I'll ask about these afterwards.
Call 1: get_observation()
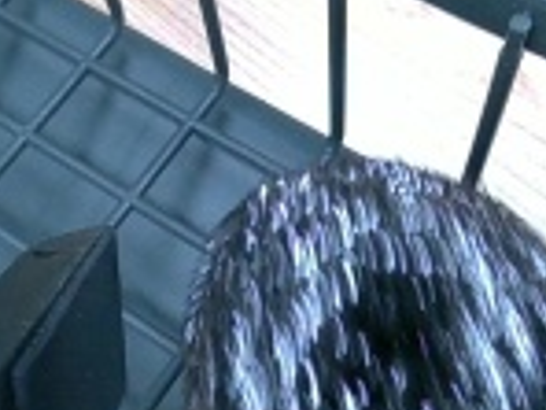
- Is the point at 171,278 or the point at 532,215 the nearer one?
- The point at 171,278.
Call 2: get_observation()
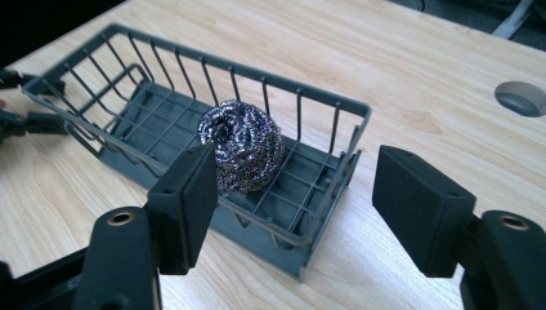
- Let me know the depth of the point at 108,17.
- 17.2 inches.
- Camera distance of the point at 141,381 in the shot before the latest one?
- 6.4 inches.
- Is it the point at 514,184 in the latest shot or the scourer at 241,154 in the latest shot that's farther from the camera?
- The point at 514,184 in the latest shot.
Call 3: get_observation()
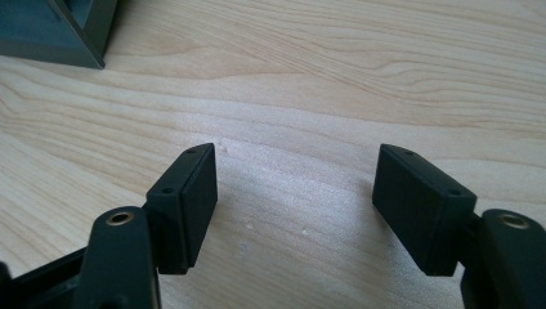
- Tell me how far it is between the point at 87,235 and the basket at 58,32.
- 4.0 inches.
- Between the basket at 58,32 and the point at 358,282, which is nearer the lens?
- The point at 358,282.
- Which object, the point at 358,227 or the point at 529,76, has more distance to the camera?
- The point at 529,76.
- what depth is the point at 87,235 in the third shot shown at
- 4.1 inches.
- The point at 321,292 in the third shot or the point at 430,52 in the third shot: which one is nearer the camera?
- The point at 321,292 in the third shot.
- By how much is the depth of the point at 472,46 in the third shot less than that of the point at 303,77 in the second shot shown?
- 7.1 inches.
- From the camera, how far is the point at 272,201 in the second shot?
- 8.1 inches.
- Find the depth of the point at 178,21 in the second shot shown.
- 16.3 inches.
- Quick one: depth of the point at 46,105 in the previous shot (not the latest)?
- 7.9 inches.
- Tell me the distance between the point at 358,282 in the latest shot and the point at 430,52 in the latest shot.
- 4.7 inches.
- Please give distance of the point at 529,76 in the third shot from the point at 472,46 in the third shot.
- 1.1 inches.
